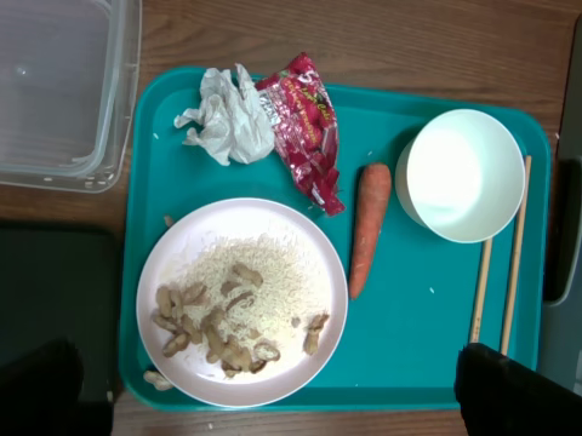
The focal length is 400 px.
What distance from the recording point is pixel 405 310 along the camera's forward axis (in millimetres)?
399

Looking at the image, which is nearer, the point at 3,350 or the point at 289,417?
the point at 3,350

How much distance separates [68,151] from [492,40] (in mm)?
436

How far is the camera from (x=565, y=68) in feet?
1.455

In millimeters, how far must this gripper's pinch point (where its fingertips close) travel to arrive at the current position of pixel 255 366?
280

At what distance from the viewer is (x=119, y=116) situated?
0.327 meters

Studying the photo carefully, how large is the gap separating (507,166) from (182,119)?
0.300m

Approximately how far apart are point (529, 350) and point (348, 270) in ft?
0.704

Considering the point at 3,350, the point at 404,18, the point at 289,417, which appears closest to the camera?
the point at 3,350

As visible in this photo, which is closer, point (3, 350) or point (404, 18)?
point (3, 350)

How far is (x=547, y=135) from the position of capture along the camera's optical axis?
1.437 ft

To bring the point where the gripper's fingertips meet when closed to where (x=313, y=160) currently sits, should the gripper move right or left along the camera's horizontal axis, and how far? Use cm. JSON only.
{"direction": "right", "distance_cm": 2.6}

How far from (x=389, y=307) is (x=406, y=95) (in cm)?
20.8

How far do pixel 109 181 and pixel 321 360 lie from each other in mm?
250

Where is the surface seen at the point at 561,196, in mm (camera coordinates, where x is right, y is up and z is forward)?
(288, 22, 431)

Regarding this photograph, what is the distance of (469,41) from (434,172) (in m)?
0.147

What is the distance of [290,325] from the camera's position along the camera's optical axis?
1.208 ft

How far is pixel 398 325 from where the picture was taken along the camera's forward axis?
0.397 metres

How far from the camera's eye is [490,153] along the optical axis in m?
0.385

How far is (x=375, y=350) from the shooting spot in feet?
1.289

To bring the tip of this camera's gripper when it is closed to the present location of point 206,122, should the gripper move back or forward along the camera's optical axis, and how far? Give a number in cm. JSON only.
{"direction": "forward", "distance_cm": 21.0}

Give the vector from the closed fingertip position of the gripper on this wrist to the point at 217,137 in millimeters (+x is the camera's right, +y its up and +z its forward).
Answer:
(-51, 97, 210)

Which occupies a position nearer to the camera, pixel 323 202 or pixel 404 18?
pixel 323 202

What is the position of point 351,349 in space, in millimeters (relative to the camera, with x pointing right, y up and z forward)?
(58, -129, 388)

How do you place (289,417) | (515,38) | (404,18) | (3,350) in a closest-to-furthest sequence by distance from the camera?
(3,350) → (289,417) → (404,18) → (515,38)

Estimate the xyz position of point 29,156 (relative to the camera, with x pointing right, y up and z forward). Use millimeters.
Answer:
(-226, 53, 327)

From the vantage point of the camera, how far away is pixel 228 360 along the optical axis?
34.4 cm
